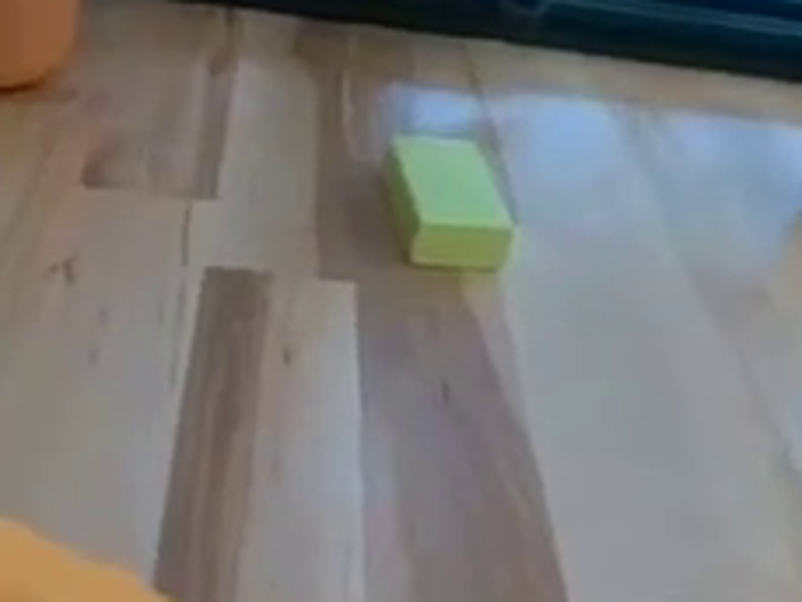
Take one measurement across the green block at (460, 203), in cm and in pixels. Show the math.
Real span ≈ 3.3 cm
Opposite edges: (393, 203), (502, 203)
Apparent span = 502 − 393 = 109 px
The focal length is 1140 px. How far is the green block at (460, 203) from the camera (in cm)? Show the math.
Distance = focal length × real span / apparent span = 1140 × 3.3 / 109 = 34.5 cm
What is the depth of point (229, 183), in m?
0.370
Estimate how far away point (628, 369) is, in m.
0.317
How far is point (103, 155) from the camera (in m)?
0.374
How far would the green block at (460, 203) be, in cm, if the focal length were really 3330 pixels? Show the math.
Distance = focal length × real span / apparent span = 3330 × 3.3 / 109 = 100.8 cm
